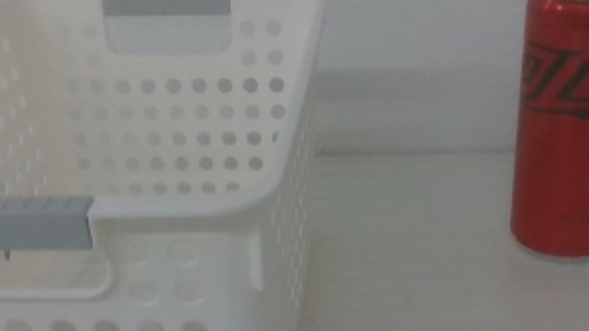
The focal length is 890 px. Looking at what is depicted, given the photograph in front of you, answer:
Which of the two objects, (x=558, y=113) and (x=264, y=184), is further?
(x=558, y=113)

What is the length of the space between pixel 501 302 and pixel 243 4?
21.0 cm

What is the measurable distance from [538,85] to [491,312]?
0.12 meters

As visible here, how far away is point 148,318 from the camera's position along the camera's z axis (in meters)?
0.28

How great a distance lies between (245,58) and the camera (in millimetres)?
499

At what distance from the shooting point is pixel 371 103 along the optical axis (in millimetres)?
621

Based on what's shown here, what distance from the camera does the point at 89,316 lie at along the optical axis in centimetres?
27.9

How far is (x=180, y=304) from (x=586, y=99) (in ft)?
0.81

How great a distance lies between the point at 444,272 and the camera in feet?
1.59

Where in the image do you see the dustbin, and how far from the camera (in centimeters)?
(62, 243), 25.8 centimeters

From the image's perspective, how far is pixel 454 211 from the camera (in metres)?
0.55

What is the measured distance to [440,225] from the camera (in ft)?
1.75

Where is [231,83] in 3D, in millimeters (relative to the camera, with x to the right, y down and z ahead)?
(-35, -46, 507)

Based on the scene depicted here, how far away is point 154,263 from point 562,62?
0.815 ft

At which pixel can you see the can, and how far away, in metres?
[574, 117], 0.439 metres

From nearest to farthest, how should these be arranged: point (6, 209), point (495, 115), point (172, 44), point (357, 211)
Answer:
point (6, 209), point (172, 44), point (357, 211), point (495, 115)

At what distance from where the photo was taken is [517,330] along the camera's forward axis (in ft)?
1.42

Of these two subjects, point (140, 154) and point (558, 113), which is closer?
point (558, 113)

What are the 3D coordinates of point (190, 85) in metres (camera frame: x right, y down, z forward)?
(-0.059, -0.045, 0.511)
